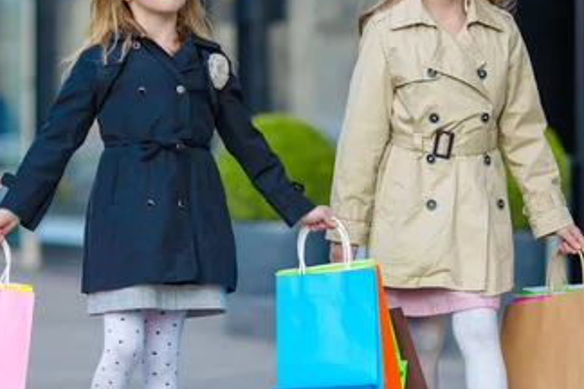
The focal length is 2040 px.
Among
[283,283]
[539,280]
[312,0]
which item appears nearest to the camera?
[283,283]

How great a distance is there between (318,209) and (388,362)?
0.51 m

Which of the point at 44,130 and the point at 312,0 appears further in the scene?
the point at 312,0

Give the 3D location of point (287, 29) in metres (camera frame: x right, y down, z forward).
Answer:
(-0.03, -1.27, 15.72)

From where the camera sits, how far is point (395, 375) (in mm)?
5445

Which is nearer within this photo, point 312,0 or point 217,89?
point 217,89

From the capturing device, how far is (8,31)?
22.0 m

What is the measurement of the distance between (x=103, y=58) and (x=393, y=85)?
0.86 meters

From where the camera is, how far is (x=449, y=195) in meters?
5.82

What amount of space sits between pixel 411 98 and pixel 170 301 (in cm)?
91

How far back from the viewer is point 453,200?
19.1ft

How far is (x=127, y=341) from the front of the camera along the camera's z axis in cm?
568

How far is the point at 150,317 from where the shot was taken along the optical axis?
579 cm

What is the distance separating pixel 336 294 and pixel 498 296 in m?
0.68

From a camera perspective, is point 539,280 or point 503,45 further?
point 539,280

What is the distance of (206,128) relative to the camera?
5.79 metres

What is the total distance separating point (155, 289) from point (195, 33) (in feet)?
2.50

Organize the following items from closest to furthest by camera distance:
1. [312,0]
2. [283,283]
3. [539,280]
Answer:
[283,283] < [539,280] < [312,0]

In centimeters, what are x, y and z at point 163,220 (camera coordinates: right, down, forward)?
(-35, 7, 559)

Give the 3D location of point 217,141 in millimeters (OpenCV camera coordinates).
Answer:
(-603, -429, 16478)

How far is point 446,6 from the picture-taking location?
597cm

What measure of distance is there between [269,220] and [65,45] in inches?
346

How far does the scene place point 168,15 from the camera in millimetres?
5793
